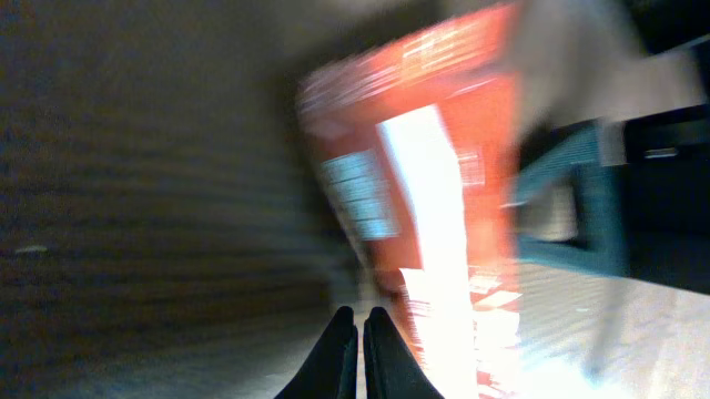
Give me the range from the camera to the spot at pixel 611,241.
Options: 14.9 cm | 21.4 cm
=> 14.9 cm
How far off is the spot at pixel 354,274 from whoever took this picture?
Options: 6.9 cm | 10.3 cm
=> 10.3 cm
Please determine how far apart the spot at pixel 649,339 and the spot at pixel 231,285 are.
Options: 74.6 cm | 46.1 cm
=> 74.6 cm
i need the depth for the spot at pixel 231,285
Options: 11.8 cm | 17.9 cm | 7.8 cm
=> 7.8 cm
Which has the lower depth value, the spot at pixel 587,321 or the spot at pixel 649,339?
Options: the spot at pixel 649,339 | the spot at pixel 587,321
=> the spot at pixel 587,321
Which of these is closer to the viewer: the spot at pixel 657,53 or the spot at pixel 151,93?
Options: the spot at pixel 657,53 | the spot at pixel 151,93
=> the spot at pixel 151,93
